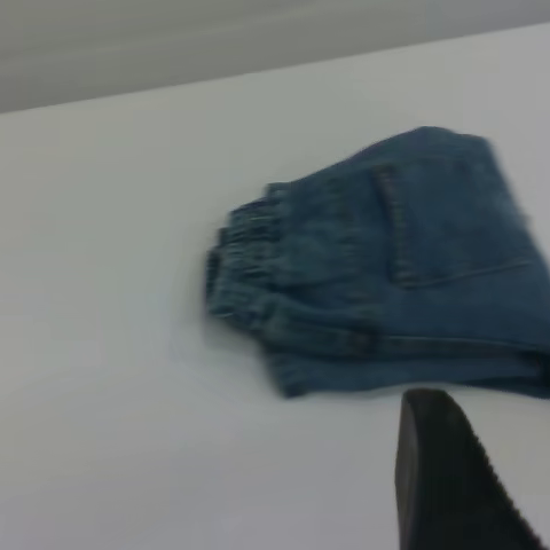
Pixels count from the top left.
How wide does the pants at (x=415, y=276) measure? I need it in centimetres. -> ~28.4 cm
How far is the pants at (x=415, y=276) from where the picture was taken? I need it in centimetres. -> ~55.8 cm
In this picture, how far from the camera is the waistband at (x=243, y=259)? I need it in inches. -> ~22.1 in
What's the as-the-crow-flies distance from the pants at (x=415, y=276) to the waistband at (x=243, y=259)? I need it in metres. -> ~0.137 m
